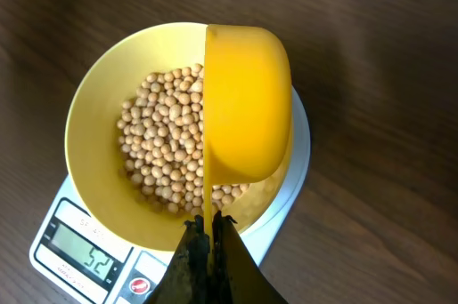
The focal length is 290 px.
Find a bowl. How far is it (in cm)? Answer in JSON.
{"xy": [164, 47], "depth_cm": 16.9}
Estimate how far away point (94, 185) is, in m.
0.16
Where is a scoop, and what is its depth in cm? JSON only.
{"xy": [247, 96], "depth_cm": 9.2}
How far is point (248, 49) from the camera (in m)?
0.10
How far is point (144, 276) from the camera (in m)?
0.20
